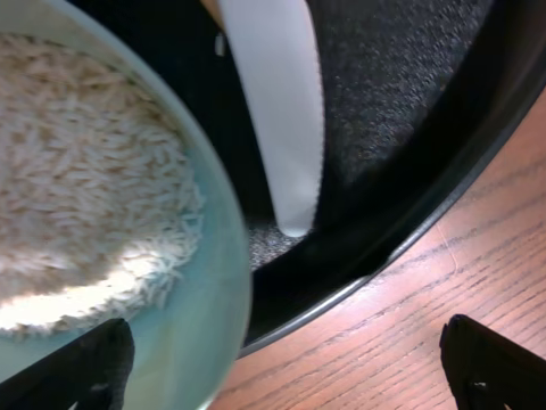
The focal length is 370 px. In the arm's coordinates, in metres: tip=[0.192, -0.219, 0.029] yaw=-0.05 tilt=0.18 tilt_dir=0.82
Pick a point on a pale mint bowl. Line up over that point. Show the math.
Pale mint bowl: pixel (188, 335)
Where the gripper would land: (274, 271)
Error right in the image ≈ -0.027 m
Error up in the image ≈ -0.009 m
Image right, in the arm's axes = (cos(yaw), sin(yaw)) = (cos(-0.05), sin(-0.05)) = (0.999, -0.050)
Image up, in the arm's axes = (-sin(yaw), cos(yaw)) = (0.050, 0.999)
Move = error right × image right + error up × image up = -0.027 × (0.999, -0.050) + (-0.009) × (0.050, 0.999) = (-0.027, -0.008) m
Target = tip + move = (0.192, -0.219) + (-0.027, -0.008) = (0.165, -0.227) m
Distance to move = √((-0.027)² + (-0.008)²) = 0.028 m
Lined up already (within 0.02 m)? 0.028 ≥ 0.02, so no
